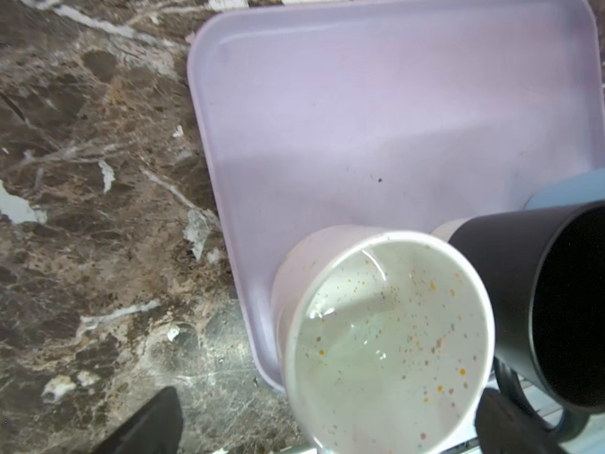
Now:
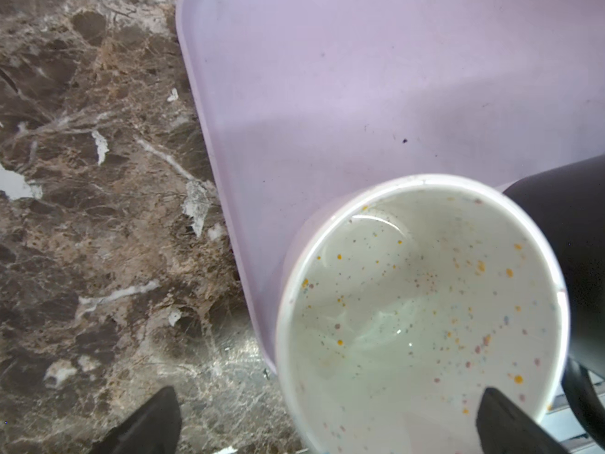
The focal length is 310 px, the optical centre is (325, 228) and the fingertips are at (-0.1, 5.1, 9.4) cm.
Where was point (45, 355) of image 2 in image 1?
[44, 371]
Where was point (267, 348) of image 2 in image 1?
[261, 359]
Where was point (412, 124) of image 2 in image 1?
[386, 166]
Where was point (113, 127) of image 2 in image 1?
[120, 158]
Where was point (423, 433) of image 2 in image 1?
[395, 422]
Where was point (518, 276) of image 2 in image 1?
[458, 295]
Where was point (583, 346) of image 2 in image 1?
[510, 354]
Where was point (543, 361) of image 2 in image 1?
[479, 358]
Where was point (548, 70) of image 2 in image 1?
[489, 128]
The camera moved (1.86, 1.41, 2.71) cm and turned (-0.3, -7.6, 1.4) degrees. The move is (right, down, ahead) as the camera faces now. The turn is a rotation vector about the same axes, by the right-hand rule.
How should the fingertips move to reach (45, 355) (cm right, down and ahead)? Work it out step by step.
Same point in image 1: (44, 371)
Lens distortion: small
Corrected for the turn = (44, 371) rotated by (0.3, 7.6, -1.4) degrees = (115, 361)
Shift in x = 115 - 45 = 70 px
Pixels from centre = 115 - 325 = -210 px
Depth = (focal length * move right - pixels from centre * move ahead) / shift = (310 * 1.86 - (-210) * 2.71) / 70 = (576.6 - (-569.1)) / 70 = 1145.7 / 70 = 16.4 cm
Right of the camera ~ -14.8 cm
Down from the camera ~ 6.3 cm
From the fingertips = (right, down, depth) - fingertips = (-14.8, 6.3, 16.4) - (-0.1, 5.1, 9.4) = (-14.7, 1.2, 7.0) cm
Between the fingers? no
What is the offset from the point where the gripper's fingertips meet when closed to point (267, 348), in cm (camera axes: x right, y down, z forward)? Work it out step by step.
Same point in image 1: (261, 359)
Lens distortion: small
Corrected for the turn = (261, 359) rotated by (0.3, 7.6, -1.4) degrees = (306, 356)
Shift in x = 306 - 267 = 39 px
Pixels from centre = 306 - 325 = -19 px
Depth = (focal length * move right - pixels from centre * move ahead) / shift = (310 * 1.86 - (-19) * 2.71) / 39 = (576.6 - (-51.49)) / 39 = 628.09 / 39 = 16.1 cm
Right of the camera ~ -3.0 cm
Down from the camera ~ 5.8 cm
From the fingertips = (right, down, depth) - fingertips = (-3.0, 5.8, 16.1) - (-0.1, 5.1, 9.4) = (-2.9, 0.7, 6.7) cm
Between the fingers? no
